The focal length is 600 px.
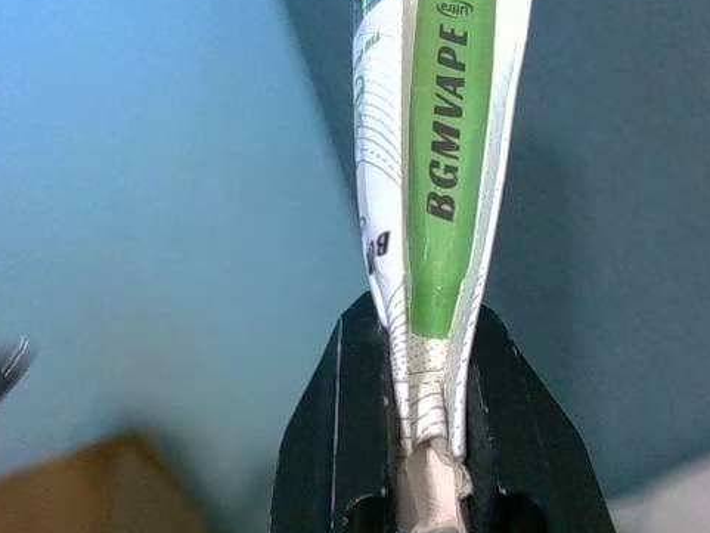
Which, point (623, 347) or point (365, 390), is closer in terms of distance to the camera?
point (365, 390)

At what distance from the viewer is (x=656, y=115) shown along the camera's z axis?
0.246 meters

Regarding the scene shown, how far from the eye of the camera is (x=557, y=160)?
24.9cm

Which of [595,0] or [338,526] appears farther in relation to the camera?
[595,0]

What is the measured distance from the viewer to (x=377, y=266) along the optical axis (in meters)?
0.092

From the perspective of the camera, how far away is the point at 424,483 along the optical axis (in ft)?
0.255

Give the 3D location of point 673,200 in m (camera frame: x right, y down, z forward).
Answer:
(0.141, -0.030, 0.261)

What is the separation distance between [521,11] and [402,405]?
0.075 m

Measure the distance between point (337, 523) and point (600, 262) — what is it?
0.235 metres

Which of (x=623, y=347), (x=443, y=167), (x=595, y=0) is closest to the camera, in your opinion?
(x=443, y=167)

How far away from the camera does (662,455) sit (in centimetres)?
31.4

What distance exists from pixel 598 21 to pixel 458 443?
21.0cm

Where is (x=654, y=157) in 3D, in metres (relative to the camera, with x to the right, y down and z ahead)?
(0.129, -0.047, 0.253)

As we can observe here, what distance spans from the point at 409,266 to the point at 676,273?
0.762ft

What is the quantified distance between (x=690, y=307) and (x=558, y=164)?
0.102 metres

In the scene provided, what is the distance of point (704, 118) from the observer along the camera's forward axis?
24.8 cm

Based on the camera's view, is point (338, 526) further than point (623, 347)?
No

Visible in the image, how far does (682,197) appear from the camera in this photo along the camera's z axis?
10.28 inches

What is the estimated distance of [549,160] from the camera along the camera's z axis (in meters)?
0.249

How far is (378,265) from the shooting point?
0.302ft

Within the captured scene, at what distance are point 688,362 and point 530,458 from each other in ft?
0.878

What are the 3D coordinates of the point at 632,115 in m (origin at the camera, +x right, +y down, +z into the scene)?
(0.116, -0.063, 0.245)

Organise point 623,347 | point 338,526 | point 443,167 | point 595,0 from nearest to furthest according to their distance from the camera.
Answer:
point 338,526 < point 443,167 < point 595,0 < point 623,347
